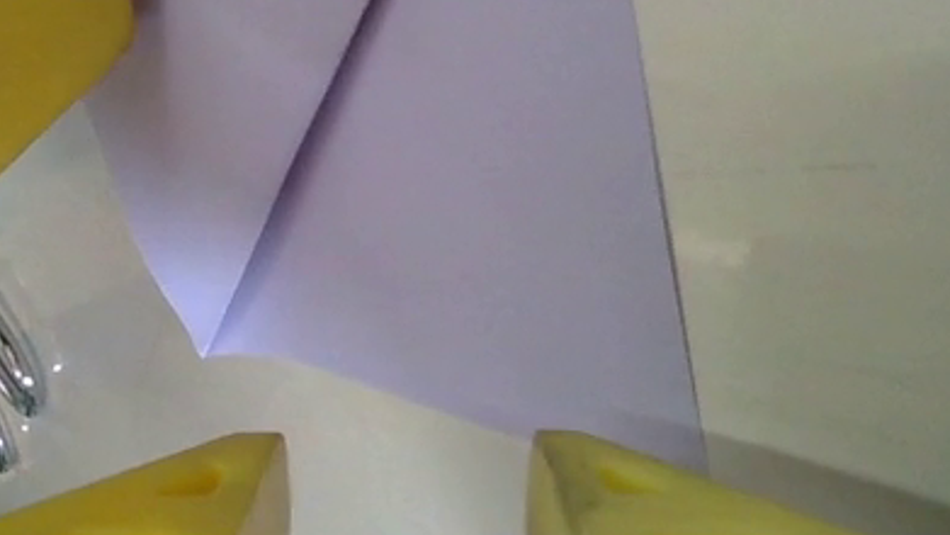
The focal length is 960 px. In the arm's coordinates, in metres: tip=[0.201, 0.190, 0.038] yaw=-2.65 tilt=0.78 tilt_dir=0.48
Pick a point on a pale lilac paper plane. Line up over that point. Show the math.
Pale lilac paper plane: pixel (370, 120)
Spot straight below the gripper: (579, 350)
Error right in the picture ≈ -0.035 m
Error up in the picture ≈ 0.018 m
Picture right, in the arm's axes = (cos(yaw), sin(yaw)) = (cos(-2.65), sin(-2.65)) = (-0.882, -0.472)
Picture up, in the arm's axes = (-sin(yaw), cos(yaw)) = (0.472, -0.882)
Move = error right × picture right + error up × picture up = -0.035 × (-0.882, -0.472) + 0.018 × (0.472, -0.882) = (0.039, 0.001) m
New position = tip + move = (0.201, 0.190) + (0.039, 0.001) = (0.240, 0.191) m
Length of the move = √(0.039² + 0.001²) = 0.039 m
Lined up to begin with (within 0.02 m)? 0.039 ≥ 0.02, so no
